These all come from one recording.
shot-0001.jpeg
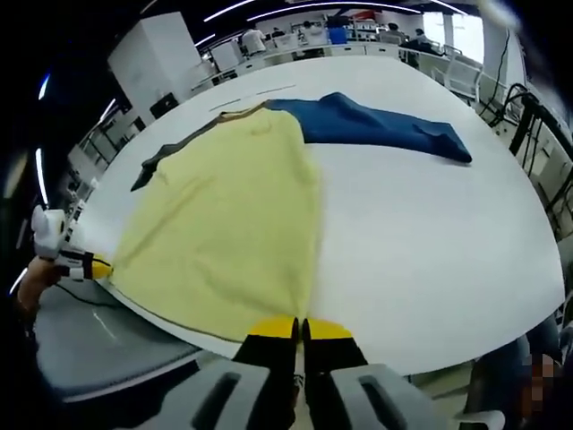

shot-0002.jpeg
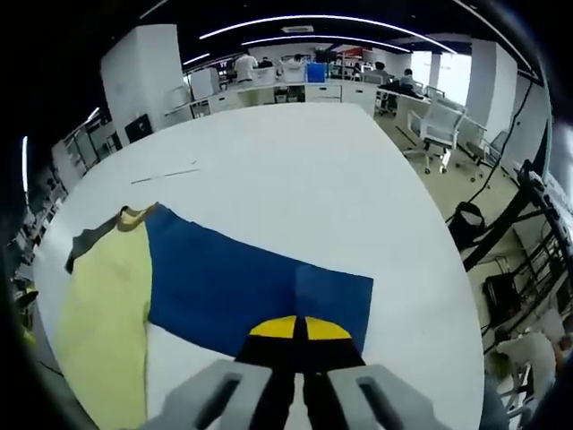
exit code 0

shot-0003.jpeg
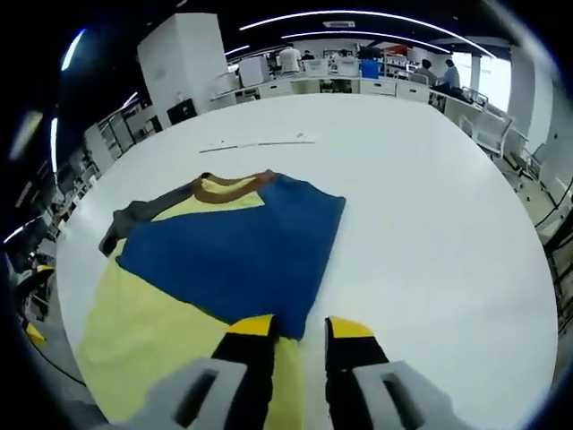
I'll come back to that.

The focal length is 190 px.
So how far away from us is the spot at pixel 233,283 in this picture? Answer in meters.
Approximately 0.154 m
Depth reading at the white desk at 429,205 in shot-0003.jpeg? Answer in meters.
Approximately 0.187 m
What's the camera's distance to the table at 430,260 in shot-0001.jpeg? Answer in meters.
Approximately 0.117 m
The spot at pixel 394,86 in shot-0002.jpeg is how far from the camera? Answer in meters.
Approximately 1.544 m
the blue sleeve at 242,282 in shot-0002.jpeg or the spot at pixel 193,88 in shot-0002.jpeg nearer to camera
The blue sleeve at 242,282 in shot-0002.jpeg
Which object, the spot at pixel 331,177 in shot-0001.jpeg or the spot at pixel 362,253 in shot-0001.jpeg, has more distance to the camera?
The spot at pixel 331,177 in shot-0001.jpeg
